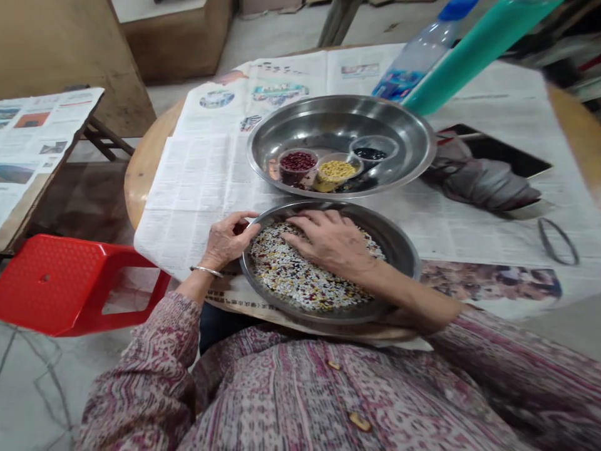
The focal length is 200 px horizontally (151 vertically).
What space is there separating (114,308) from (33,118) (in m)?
1.123

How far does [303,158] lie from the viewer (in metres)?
0.386

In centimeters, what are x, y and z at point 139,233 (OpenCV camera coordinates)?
(-31.1, 2.0, 32.5)

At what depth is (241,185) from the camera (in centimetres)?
41.5

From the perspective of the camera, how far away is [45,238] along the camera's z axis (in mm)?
318

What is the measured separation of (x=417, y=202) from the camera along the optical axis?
0.483 meters

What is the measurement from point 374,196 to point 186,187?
1.180 ft

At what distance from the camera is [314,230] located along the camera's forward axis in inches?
12.98

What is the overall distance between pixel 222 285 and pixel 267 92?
0.621 m

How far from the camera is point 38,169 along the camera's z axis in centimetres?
36.7

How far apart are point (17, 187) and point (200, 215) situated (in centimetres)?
66.3

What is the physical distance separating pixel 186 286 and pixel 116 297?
0.814 meters

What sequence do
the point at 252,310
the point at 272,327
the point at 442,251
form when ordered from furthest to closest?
the point at 442,251
the point at 272,327
the point at 252,310

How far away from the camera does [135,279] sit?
72.5cm

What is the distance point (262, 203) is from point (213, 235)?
145 millimetres

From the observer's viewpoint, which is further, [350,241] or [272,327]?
[272,327]

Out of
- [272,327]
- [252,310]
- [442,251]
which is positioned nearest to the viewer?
[252,310]

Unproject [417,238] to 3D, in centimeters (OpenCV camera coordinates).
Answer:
(17.2, 3.0, 45.2)

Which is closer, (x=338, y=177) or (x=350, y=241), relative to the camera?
(x=350, y=241)

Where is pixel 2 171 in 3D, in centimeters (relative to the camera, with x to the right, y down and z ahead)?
(-92.7, -25.2, 32.3)

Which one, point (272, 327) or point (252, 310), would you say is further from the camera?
point (272, 327)

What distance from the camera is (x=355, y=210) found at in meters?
0.418

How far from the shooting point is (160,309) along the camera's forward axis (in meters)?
0.220
